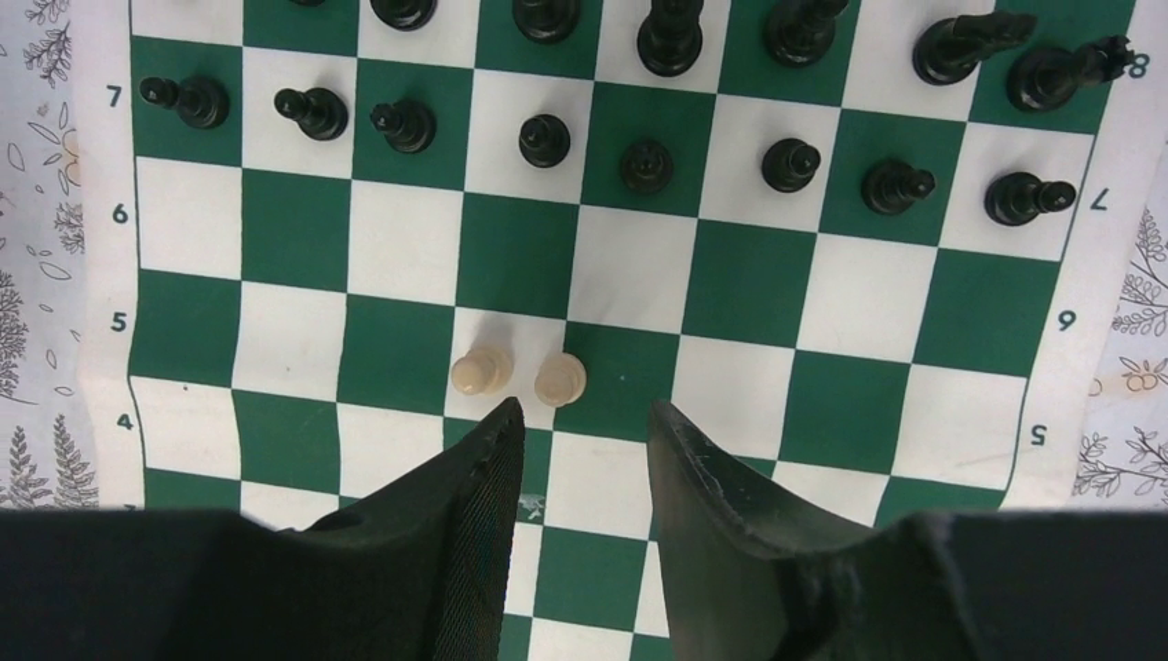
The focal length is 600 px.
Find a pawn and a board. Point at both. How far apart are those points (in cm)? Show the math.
Pawn: at (1024, 196), depth ~ 16.8 cm
Board: at (873, 344), depth ~ 18.8 cm
Gap across the image ~ 5.5 cm
Depth gap = 18.8 - 16.8 = 2.0 cm
Total distance = sqrt(gap across the image**2 + depth gap**2) = sqrt(5.5**2 + 2.0**2) = 5.9 cm
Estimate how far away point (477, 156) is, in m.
0.186
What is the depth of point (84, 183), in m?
0.198
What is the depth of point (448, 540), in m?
0.069
